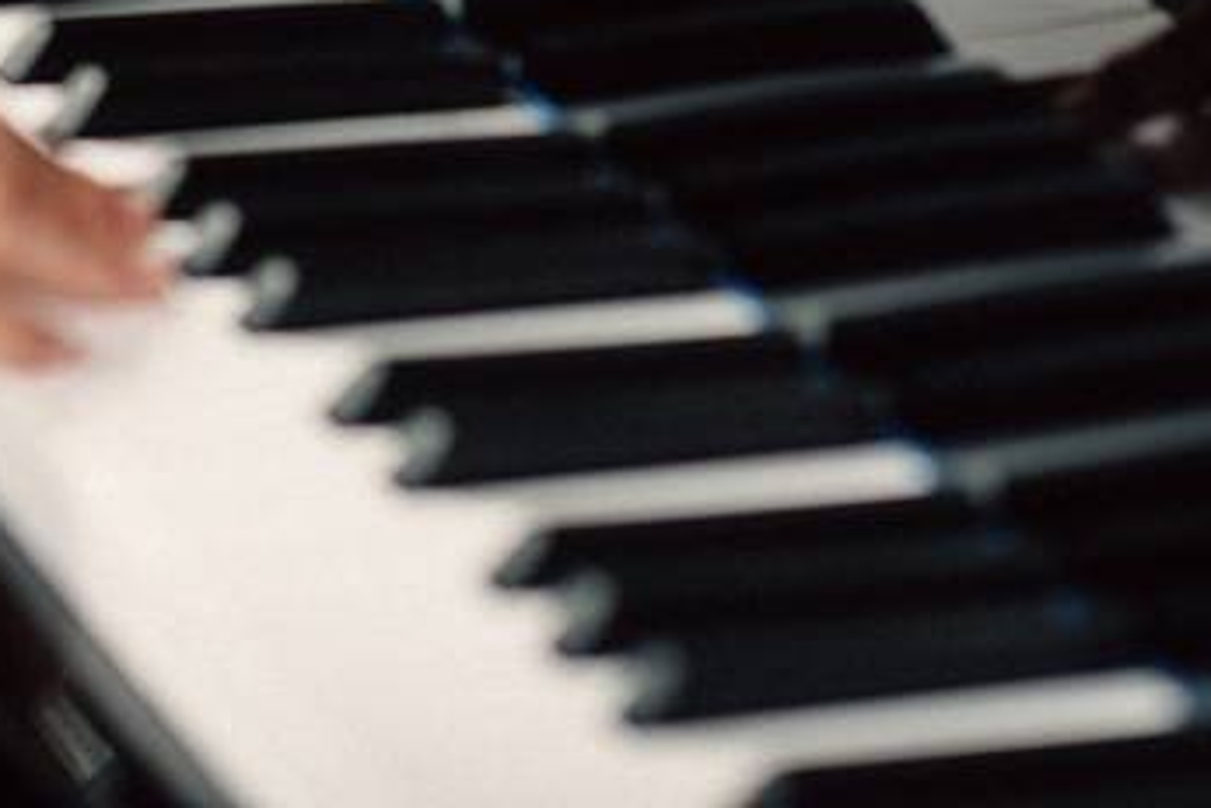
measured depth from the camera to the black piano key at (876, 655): 89.5 cm
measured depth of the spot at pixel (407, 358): 93.9 cm
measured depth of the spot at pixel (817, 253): 95.8 cm
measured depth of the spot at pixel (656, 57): 99.2 cm
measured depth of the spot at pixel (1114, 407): 92.8 cm
